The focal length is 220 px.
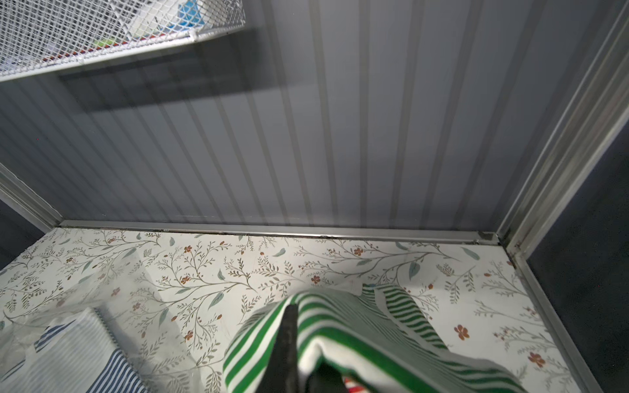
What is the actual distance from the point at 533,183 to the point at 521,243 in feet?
0.329

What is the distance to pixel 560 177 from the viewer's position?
11.88 inches

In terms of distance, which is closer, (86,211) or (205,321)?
(205,321)

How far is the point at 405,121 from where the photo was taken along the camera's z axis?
318 millimetres

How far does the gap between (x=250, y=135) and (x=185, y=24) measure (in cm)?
18.9

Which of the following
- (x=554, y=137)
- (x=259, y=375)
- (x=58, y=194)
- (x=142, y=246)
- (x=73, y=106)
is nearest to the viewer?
(x=259, y=375)

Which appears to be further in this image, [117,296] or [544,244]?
[117,296]

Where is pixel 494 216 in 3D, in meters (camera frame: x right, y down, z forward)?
(0.338, 0.040, 0.393)

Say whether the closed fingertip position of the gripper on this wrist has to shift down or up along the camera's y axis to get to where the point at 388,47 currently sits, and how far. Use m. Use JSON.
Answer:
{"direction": "up", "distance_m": 0.216}

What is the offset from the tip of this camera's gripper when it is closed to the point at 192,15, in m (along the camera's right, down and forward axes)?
(-0.099, -0.196, 0.098)

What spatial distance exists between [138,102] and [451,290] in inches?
23.07

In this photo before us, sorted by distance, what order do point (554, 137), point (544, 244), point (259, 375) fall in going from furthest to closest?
point (544, 244) > point (554, 137) > point (259, 375)

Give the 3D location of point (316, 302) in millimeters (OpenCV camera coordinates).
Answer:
(5, 42, 90)

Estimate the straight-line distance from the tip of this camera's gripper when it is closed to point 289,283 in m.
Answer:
0.307

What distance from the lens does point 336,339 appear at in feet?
0.245

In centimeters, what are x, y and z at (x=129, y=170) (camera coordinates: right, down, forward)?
(-39.4, -4.7, 49.3)

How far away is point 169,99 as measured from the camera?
36.7 centimetres

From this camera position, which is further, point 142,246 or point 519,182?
point 142,246

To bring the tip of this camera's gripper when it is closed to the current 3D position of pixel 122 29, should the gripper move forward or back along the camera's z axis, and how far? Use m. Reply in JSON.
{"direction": "forward", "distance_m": 0.098}

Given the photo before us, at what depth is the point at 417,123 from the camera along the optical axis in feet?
1.037

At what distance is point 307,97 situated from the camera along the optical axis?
0.321m

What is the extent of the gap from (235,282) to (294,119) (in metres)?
0.290

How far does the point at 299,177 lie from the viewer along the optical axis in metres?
0.416

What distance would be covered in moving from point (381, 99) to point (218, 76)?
9.43 inches

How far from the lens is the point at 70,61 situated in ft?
0.701

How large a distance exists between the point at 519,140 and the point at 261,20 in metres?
0.379

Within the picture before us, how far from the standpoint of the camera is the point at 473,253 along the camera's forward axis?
0.369 m
